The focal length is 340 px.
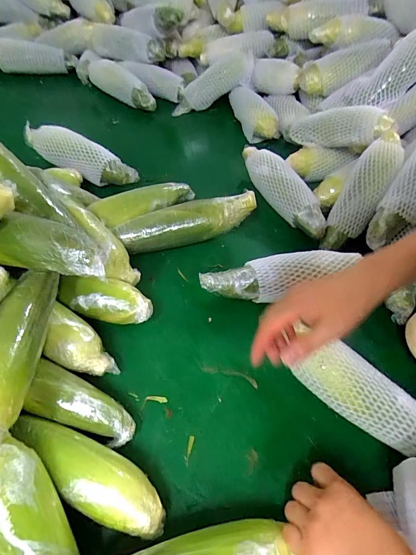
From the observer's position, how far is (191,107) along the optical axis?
89.7 centimetres

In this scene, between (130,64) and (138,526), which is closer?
(138,526)

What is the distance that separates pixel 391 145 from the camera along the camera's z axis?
597 mm

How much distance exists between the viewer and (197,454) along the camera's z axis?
1.373 ft

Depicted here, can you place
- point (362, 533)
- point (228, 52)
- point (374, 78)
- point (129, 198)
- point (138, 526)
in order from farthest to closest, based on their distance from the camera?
point (228, 52) > point (374, 78) > point (129, 198) > point (138, 526) > point (362, 533)

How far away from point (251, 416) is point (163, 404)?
0.387ft

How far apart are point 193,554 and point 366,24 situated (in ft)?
3.370

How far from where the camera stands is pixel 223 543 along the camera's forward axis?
320mm

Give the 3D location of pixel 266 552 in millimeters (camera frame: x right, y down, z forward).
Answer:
(55, 257, 317)

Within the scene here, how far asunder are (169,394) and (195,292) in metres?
0.173

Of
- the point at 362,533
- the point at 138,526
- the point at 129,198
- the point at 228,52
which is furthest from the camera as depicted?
the point at 228,52

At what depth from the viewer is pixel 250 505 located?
0.387 meters

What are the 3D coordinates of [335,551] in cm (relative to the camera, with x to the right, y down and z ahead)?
(10.7, 23.0, 28.5)

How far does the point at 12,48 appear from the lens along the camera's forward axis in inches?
36.89

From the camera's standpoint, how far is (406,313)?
1.667ft

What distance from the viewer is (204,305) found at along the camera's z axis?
551 mm

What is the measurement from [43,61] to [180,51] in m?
0.402

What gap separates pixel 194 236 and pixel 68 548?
1.444 feet

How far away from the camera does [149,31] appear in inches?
36.51

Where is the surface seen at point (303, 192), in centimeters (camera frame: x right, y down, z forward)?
(17.6, -15.6, 62.4)

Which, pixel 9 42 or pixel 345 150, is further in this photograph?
pixel 9 42

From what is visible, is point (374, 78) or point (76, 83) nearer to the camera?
point (374, 78)

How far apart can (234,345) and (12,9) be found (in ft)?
4.012
